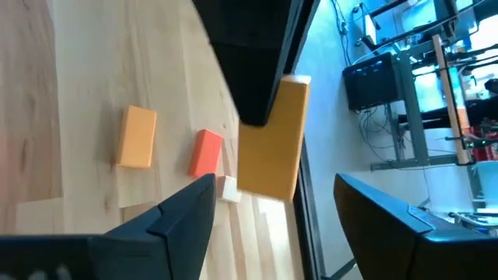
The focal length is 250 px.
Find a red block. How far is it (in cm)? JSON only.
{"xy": [203, 163], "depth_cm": 30.6}
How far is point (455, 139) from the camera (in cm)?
232.1
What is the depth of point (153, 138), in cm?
28.3
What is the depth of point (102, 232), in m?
0.23
